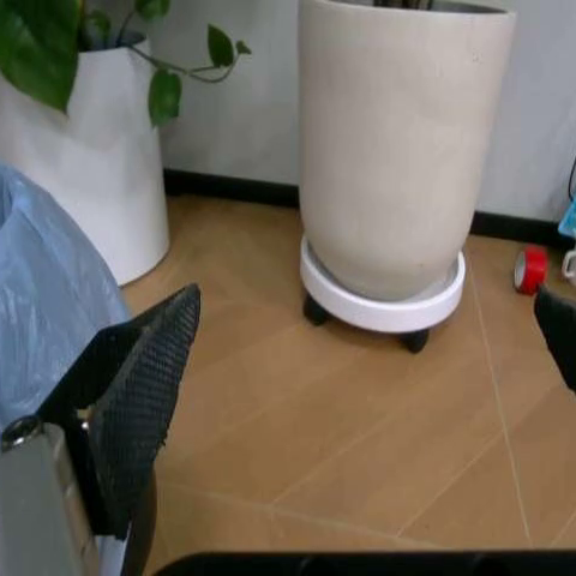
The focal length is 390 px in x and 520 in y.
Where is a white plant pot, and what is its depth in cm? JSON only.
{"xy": [399, 84], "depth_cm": 59.7}
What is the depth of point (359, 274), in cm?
76.5
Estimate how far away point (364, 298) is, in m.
0.795
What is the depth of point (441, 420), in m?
0.732
